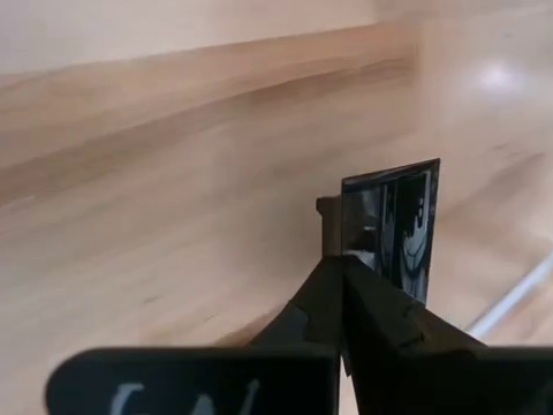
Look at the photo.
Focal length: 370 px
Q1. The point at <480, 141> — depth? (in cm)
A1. It's roughly 19.1 centimetres from the lens.

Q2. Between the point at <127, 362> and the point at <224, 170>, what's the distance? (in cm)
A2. Close to 8.4 centimetres.

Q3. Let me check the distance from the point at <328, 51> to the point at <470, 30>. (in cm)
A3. Roughly 8.6 centimetres.

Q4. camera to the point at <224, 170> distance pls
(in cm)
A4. The point at <224, 170> sits about 11.5 centimetres away.

